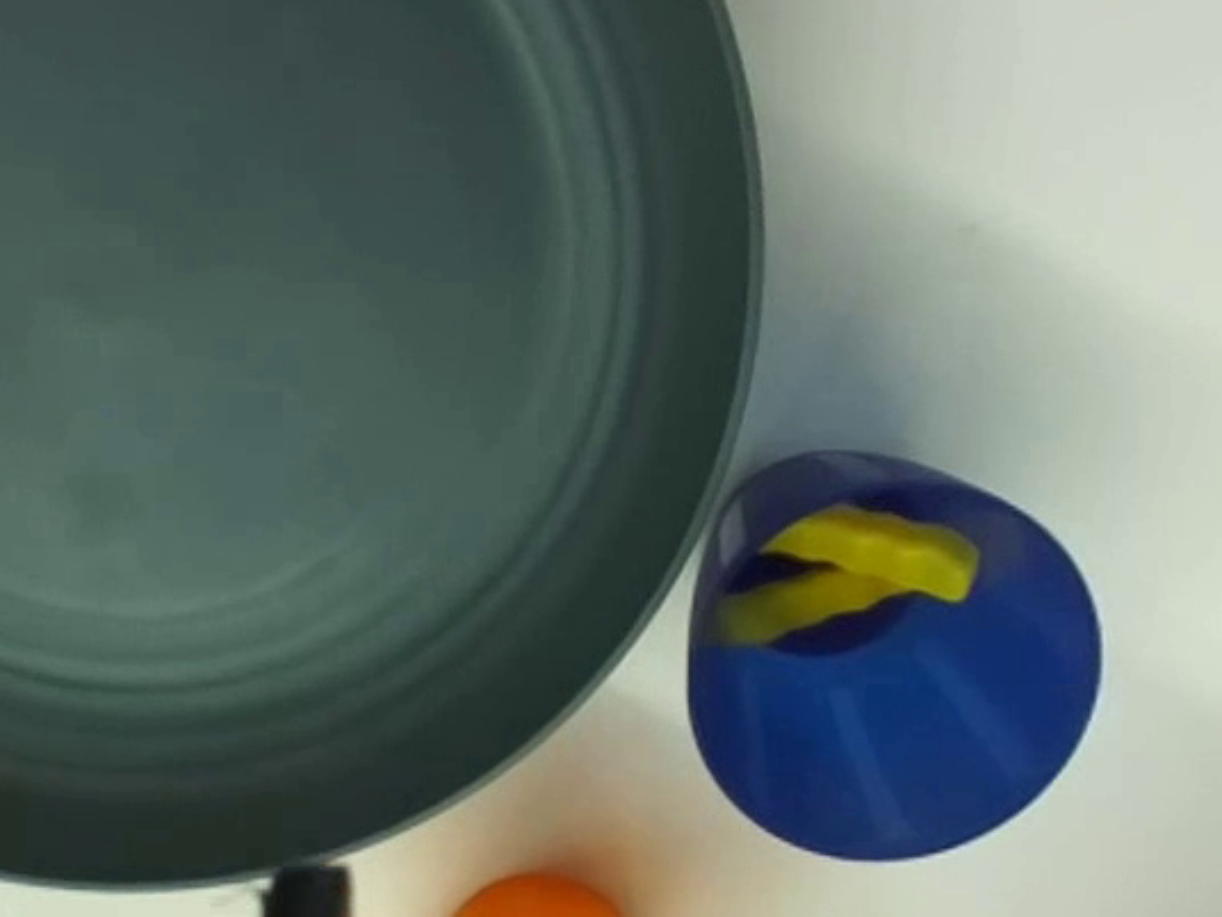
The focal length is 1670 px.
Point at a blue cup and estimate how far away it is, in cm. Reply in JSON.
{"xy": [885, 699], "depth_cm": 37.3}
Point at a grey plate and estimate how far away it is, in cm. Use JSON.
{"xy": [74, 265], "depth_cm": 34.7}
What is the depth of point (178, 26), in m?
0.332
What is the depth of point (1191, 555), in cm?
38.3
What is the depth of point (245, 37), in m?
0.333
